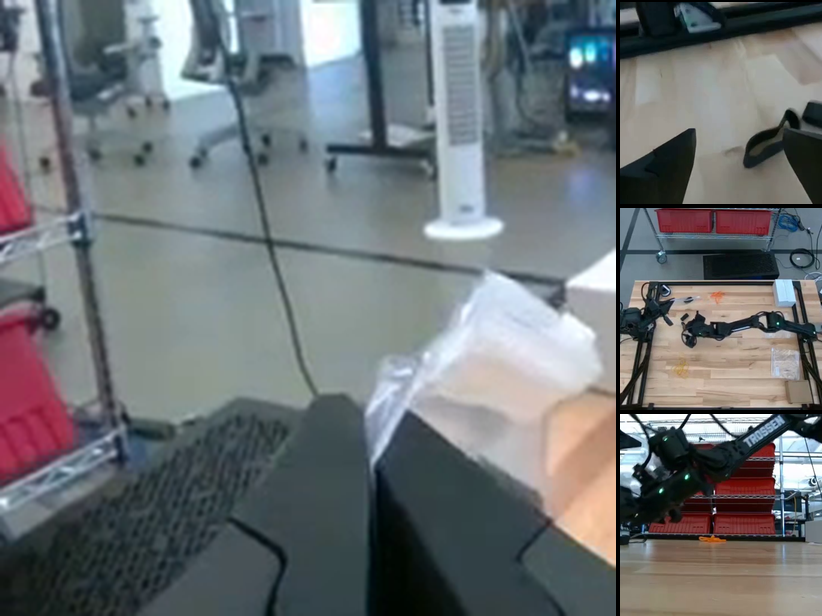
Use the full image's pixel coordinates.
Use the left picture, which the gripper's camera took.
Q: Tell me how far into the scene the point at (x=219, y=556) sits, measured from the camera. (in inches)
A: 2.7 inches
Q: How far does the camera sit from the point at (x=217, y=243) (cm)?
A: 377.9 centimetres
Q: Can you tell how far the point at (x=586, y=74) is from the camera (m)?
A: 4.249 metres
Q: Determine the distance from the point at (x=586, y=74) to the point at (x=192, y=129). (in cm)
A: 210.1 centimetres
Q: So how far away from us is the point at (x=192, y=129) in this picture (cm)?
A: 528.3 centimetres
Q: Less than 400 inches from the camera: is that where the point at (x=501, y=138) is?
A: yes
